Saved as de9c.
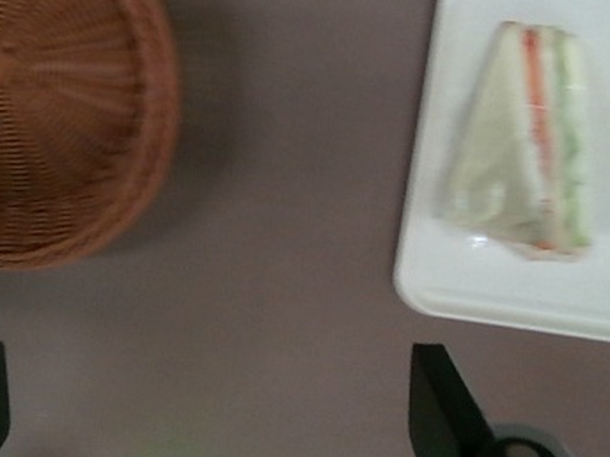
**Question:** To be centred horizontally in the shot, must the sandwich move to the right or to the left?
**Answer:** left

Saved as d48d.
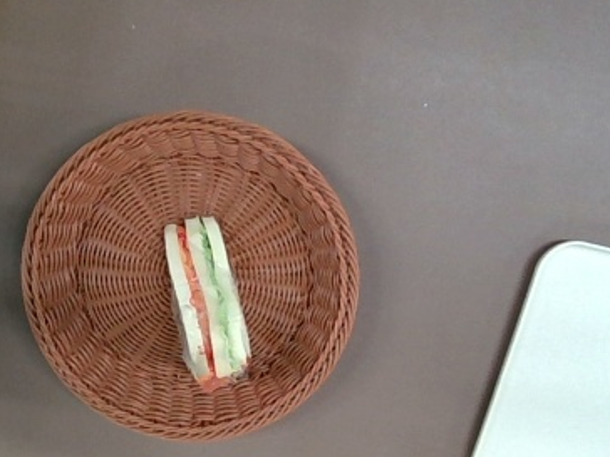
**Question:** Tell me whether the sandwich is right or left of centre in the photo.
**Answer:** left

